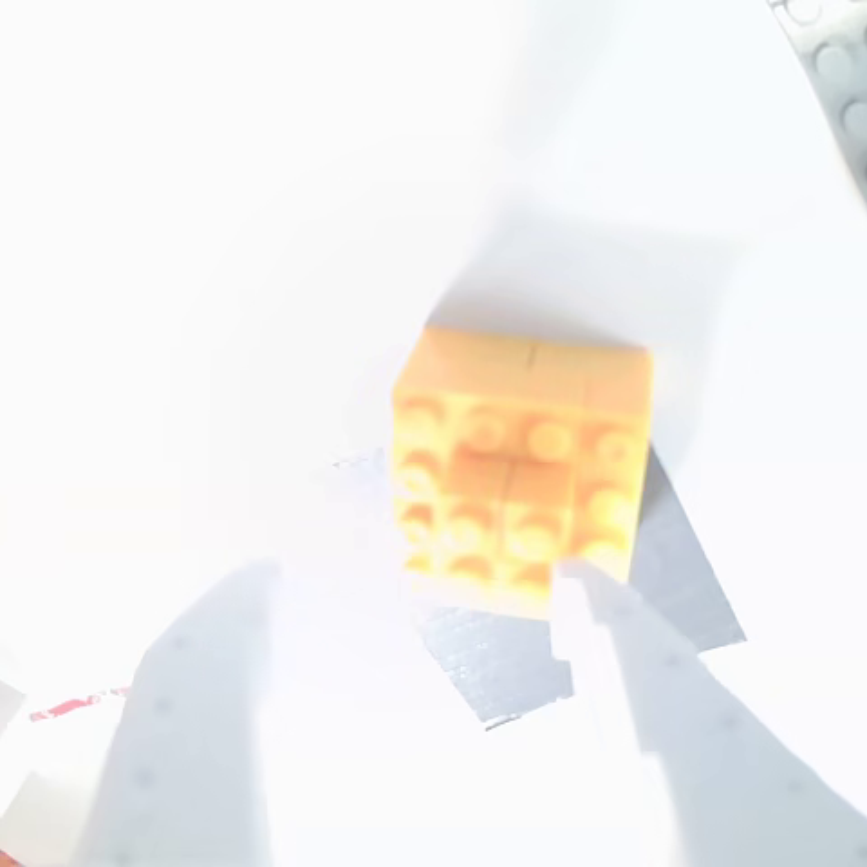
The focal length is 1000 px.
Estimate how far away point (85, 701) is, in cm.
19.8
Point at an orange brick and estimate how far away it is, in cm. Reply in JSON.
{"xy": [522, 470], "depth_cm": 12.3}
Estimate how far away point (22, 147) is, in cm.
13.8
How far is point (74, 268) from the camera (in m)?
0.147
